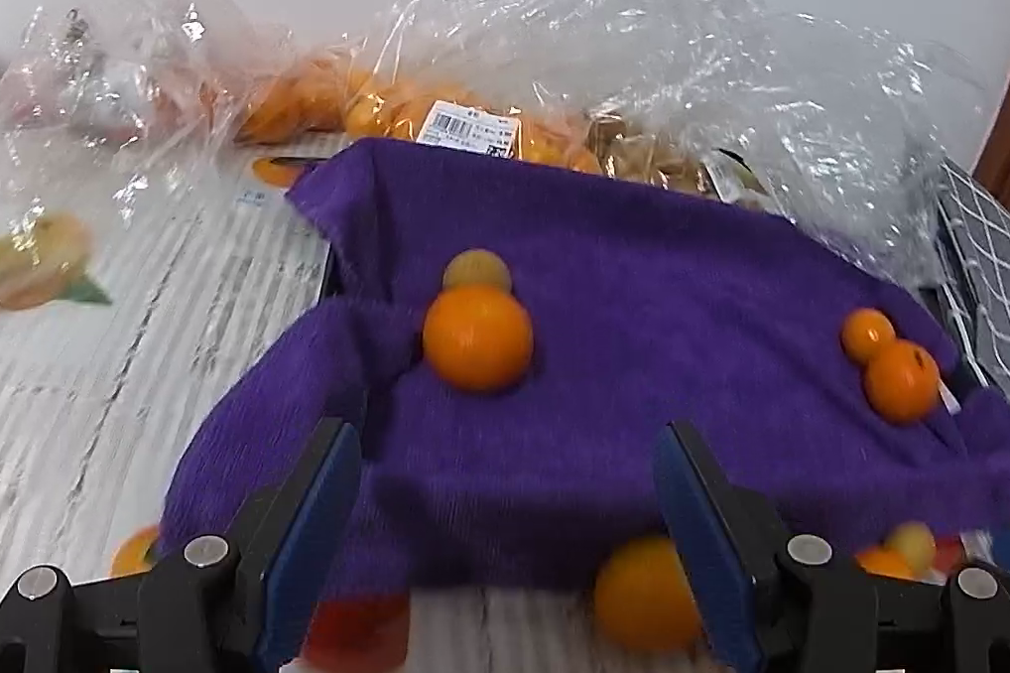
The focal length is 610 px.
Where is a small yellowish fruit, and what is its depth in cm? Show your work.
Position in the image: (478, 271)
Endpoints: (445, 269), (508, 271)
Apparent size = sqrt((508 - 445)**2 + (271 - 269)**2) = 63 px
Physical size ~ 2.6 cm
Distance = focal length * physical size / apparent size = 610 * 2.6 / 63 = 25.2 cm
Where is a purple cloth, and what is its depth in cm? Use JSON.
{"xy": [667, 301], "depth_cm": 30.3}
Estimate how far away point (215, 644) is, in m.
0.06
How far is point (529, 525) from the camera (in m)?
0.15
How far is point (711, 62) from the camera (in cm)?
39.8
